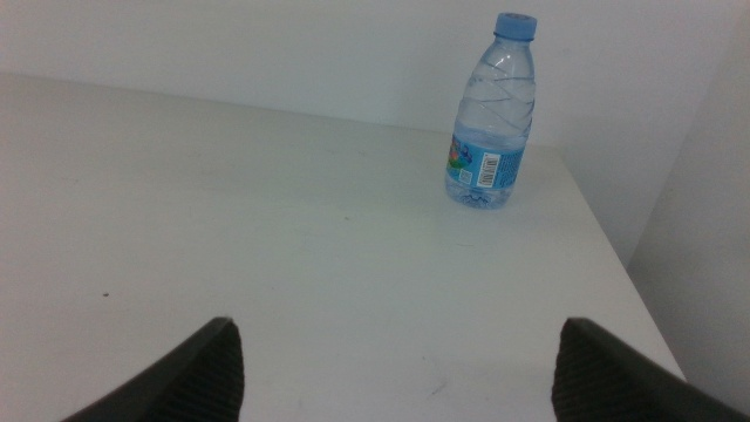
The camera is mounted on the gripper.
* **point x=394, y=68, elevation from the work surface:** 7 cm
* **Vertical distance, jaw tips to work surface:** 15 cm
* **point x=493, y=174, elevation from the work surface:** 4 cm
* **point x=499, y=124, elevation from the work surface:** 8 cm
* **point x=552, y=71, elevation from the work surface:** 9 cm
